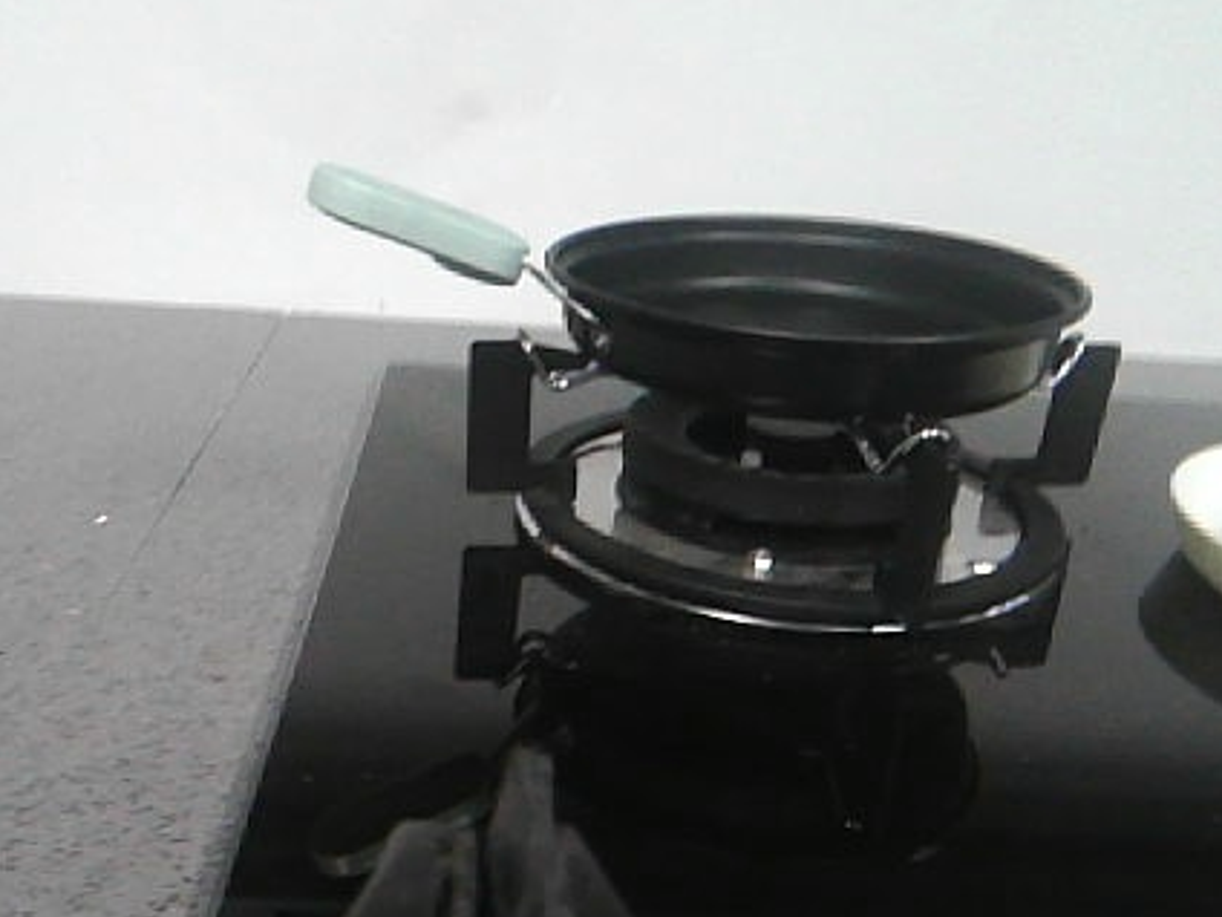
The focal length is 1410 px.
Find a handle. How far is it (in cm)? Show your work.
Location: (462, 240)
Endpoints: (309, 180), (523, 266)
Size in the image = √((523 − 309)² + (266 − 180)²) = 231 px
True size ≈ 6.5 cm
Depth = focal length × true size ÷ size in the image = 1410 × 6.5 ÷ 231 = 39.7 cm
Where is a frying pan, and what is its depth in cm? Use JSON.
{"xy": [848, 304], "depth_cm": 50.4}
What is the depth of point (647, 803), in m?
0.32
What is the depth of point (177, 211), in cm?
70.7
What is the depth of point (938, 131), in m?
0.68
